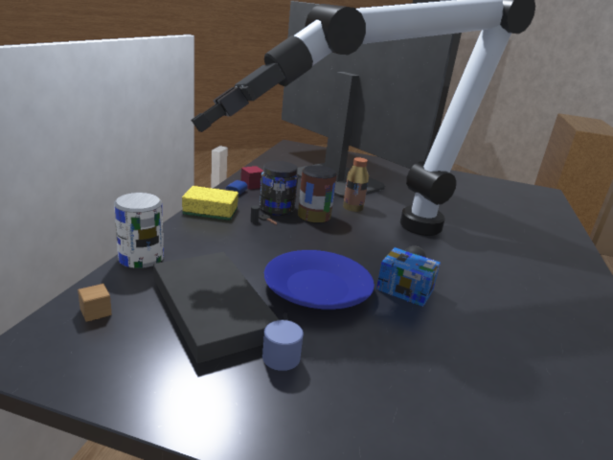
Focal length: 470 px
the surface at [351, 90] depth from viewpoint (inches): 45.2
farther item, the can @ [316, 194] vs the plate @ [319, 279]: can
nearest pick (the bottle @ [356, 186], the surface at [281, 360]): surface at [281, 360]
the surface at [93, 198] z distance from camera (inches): 49.2
